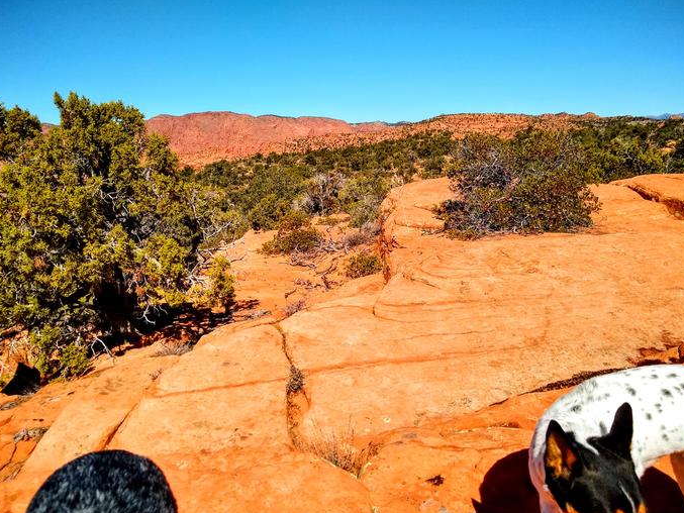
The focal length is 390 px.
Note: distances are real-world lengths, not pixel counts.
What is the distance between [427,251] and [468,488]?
6298mm

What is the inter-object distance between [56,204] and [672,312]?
11.5 meters

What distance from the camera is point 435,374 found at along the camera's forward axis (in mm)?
5175

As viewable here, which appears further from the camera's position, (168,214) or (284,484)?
(168,214)

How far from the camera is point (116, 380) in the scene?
5.99 meters

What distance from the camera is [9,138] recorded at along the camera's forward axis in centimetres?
930

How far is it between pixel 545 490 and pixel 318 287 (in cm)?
1102

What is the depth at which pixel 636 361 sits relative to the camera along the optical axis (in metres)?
5.12

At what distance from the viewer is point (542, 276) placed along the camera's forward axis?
7002 millimetres

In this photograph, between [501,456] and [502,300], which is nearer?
[501,456]

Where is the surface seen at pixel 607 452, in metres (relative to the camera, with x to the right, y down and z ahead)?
(1.44, 1.07, 2.12)

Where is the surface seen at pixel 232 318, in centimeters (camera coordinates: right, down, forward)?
(-335, 191, 1188)

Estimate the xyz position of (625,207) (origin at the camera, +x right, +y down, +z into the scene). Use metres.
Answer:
(8.18, -1.41, 11.21)

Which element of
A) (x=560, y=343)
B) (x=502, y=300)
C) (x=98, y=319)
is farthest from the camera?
(x=98, y=319)

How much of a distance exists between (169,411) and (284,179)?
1138 inches

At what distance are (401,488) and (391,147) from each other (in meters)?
45.2

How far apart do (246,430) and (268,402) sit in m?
0.50

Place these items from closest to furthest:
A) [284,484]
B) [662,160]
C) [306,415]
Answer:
[284,484]
[306,415]
[662,160]

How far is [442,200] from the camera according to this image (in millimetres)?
13656

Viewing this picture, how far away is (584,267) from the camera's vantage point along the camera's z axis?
7.14 m

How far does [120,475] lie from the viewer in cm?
230

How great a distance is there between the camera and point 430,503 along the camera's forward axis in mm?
3291
